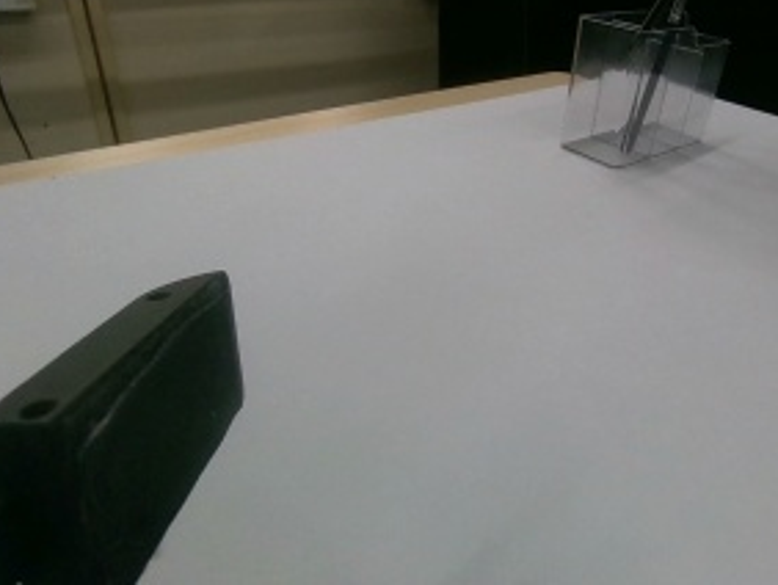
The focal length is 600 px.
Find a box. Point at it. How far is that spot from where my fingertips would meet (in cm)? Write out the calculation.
Where the fingertips would meet: at (512, 294), depth ≈ 11.4 cm
Box: at (688, 95), depth ≈ 46.8 cm
Forward = object depth - fingertip depth = 46.8 - 11.4 = 35.4 cm
Right of the fingertips ≈ 16.8 cm
Down from the fingertips ≈ -13.3 cm
Distance = √(forward² + right² + down²) = √(35.4² + 16.8² + (-13.3)²) = 41.4 cm
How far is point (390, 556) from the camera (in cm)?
17.5
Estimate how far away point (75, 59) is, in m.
1.286
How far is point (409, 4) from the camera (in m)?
1.806
